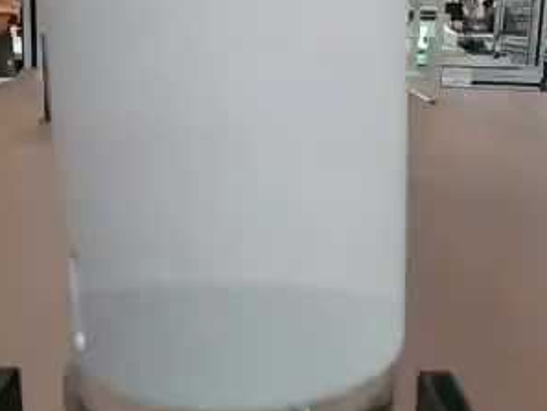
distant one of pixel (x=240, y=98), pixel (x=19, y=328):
pixel (x=19, y=328)
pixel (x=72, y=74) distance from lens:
10.3 cm
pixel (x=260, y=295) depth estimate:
10.5 cm
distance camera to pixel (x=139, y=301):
10.7 cm
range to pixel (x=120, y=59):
9.7 cm
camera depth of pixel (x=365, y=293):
11.4 cm
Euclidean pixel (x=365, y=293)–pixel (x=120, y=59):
5.2 cm
